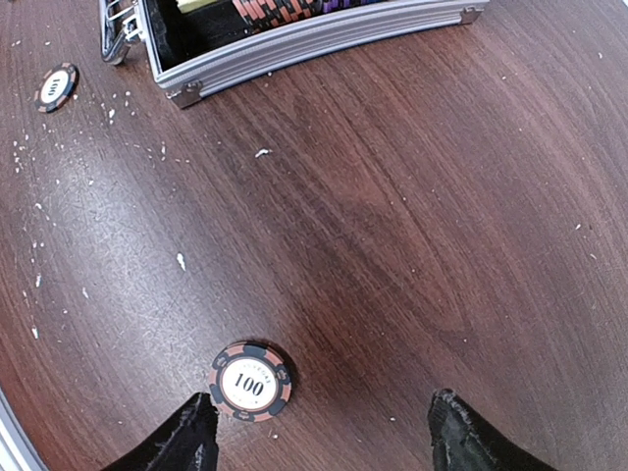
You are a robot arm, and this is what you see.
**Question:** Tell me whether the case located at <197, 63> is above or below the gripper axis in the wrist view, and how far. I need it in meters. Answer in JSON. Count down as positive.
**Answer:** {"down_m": -0.106}

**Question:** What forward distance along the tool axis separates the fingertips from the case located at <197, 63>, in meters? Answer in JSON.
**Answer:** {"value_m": 0.095}

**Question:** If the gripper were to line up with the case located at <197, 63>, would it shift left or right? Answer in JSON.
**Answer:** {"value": "left"}

